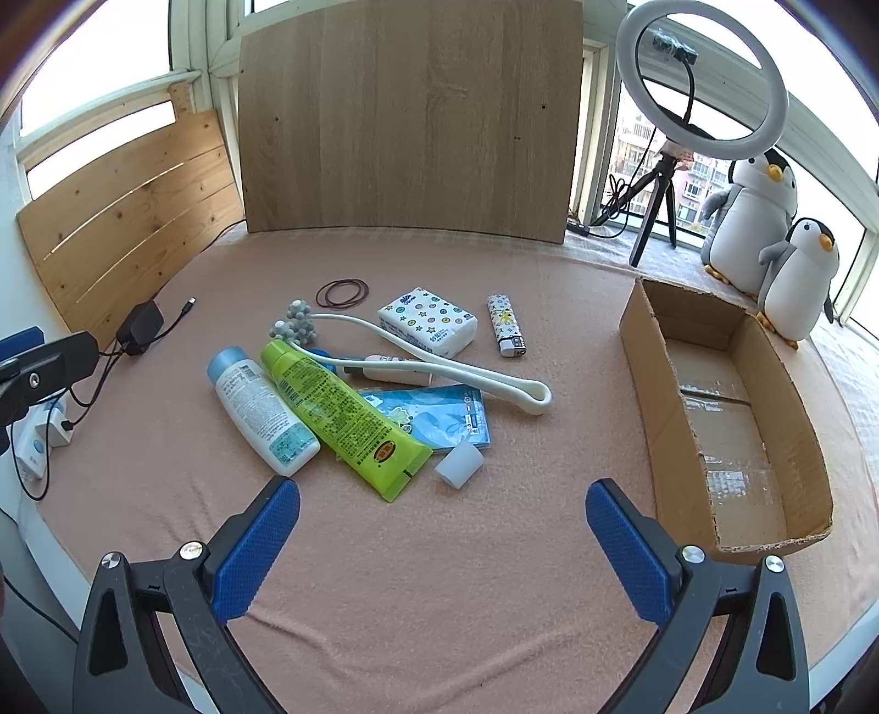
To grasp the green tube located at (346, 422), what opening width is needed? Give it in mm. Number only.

42

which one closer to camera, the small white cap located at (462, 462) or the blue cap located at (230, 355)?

small white cap

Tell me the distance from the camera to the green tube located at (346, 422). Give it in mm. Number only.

231

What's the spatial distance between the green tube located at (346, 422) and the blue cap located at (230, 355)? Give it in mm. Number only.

135

